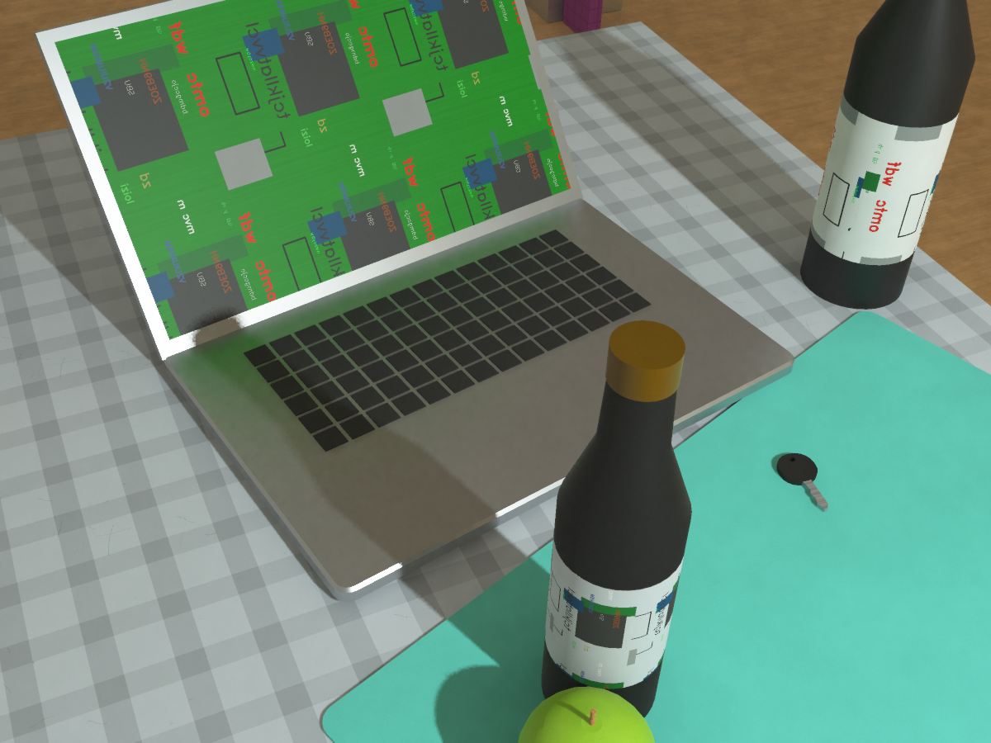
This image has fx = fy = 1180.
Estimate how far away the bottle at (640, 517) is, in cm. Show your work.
True size ≈ 5.8 cm
Edge pixels: (556, 502), (689, 526)
Apparent size = √((689 − 556)² + (526 − 502)²) = 135 px
Distance from the camera = focal length × true size ÷ apparent size = 1180 × 5.8 ÷ 135 = 50.7 cm
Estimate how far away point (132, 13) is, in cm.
76.5
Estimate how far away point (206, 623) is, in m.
0.64
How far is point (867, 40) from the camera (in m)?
0.76
